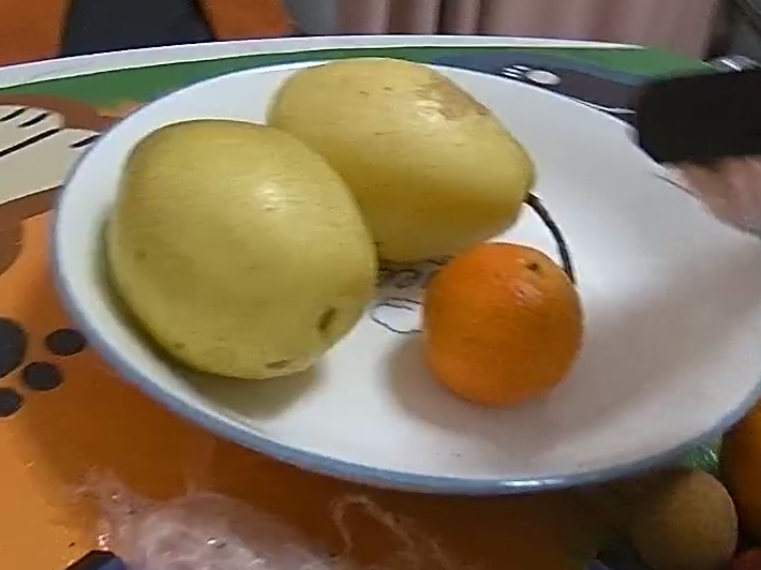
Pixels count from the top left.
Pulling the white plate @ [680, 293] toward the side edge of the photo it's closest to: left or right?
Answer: Right.
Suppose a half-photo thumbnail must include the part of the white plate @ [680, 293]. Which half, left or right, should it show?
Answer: Right.
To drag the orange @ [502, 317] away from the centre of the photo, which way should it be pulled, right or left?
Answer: Right.
